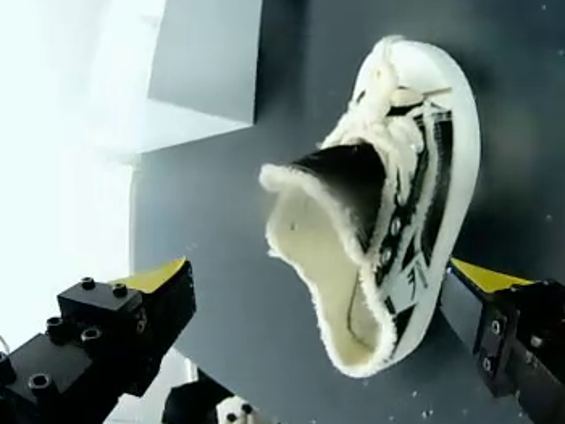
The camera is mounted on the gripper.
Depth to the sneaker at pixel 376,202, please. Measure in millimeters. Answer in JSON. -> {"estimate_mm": 176}
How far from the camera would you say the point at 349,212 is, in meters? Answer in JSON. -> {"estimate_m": 0.160}
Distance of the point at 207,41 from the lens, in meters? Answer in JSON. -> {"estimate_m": 0.343}
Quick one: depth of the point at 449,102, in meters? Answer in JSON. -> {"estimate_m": 0.195}
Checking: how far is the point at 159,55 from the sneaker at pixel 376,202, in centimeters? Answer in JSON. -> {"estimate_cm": 26.5}
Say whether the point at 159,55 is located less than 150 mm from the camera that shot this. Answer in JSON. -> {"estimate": false}
